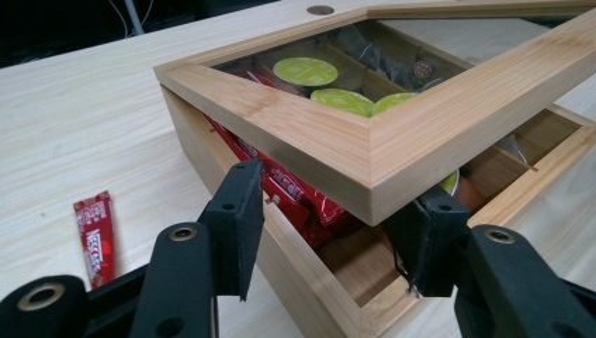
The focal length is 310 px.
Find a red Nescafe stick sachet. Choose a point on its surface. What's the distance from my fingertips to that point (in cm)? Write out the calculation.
Where the fingertips would meet: at (324, 189), depth ≈ 11.4 cm
Red Nescafe stick sachet: at (92, 209), depth ≈ 23.6 cm
Forward = object depth − fingertip depth = 23.6 − 11.4 = 12.2 cm
Right of the fingertips ≈ -17.0 cm
Down from the fingertips ≈ 2.4 cm
Straight-line distance = √(forward² + right² + down²) = √(12.2² + (-17.0)² + 2.4²) = 21.1 cm
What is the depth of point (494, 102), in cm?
8.8
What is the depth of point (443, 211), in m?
0.070
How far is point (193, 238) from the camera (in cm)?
6.6
